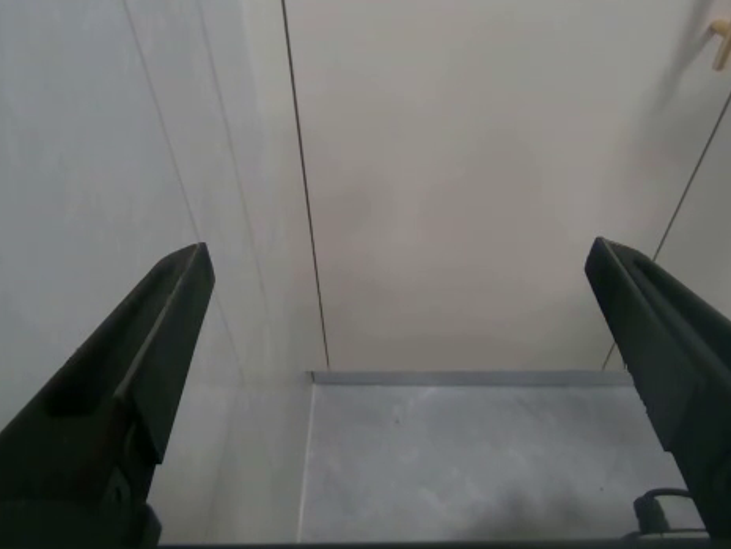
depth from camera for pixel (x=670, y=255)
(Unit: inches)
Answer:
23.2 inches
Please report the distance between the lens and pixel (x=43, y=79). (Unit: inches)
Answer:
6.4 inches
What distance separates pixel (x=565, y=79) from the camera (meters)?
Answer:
0.446 meters
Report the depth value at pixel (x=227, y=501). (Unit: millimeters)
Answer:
357 millimeters
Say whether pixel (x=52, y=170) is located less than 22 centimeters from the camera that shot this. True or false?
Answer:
true
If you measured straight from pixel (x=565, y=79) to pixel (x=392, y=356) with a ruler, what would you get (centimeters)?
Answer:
41.8 centimeters
